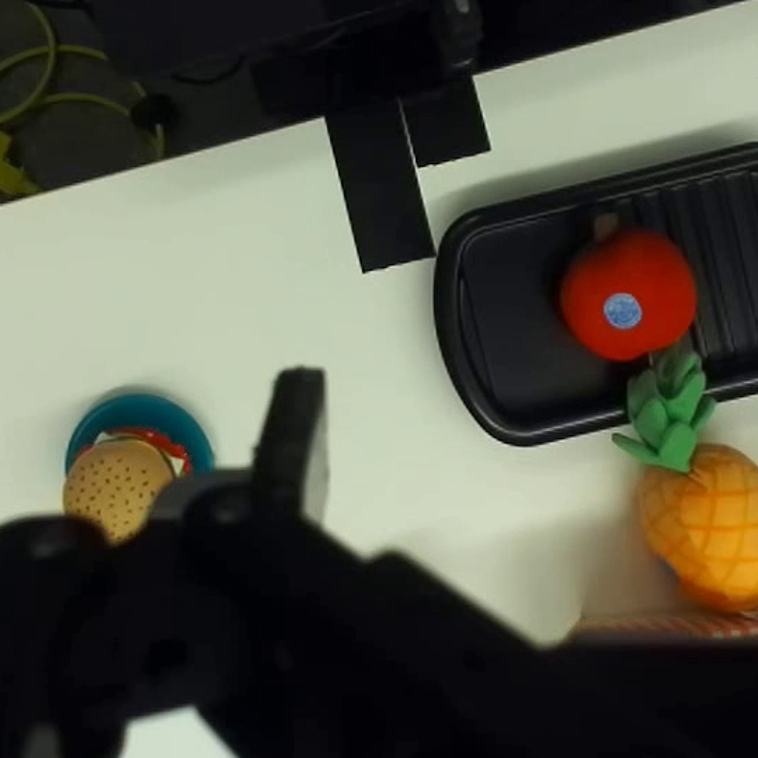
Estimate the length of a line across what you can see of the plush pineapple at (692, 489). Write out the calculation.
True size: about 7.4 cm
Edges: (641, 521), (746, 457)
Size in pixels = sqrt((746 - 641)^2 + (521 - 457)^2) = 123 px
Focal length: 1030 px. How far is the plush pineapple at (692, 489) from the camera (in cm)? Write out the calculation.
Distance from the camera = focal length * true size / size in pixels = 1030 * 7.4 / 123 = 62.0 cm
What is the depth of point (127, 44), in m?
0.591
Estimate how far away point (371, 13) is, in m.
0.581
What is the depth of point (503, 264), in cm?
66.2
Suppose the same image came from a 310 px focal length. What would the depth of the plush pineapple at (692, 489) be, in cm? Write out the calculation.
Distance from the camera = focal length * true size / size in pixels = 310 * 7.4 / 123 = 18.7 cm
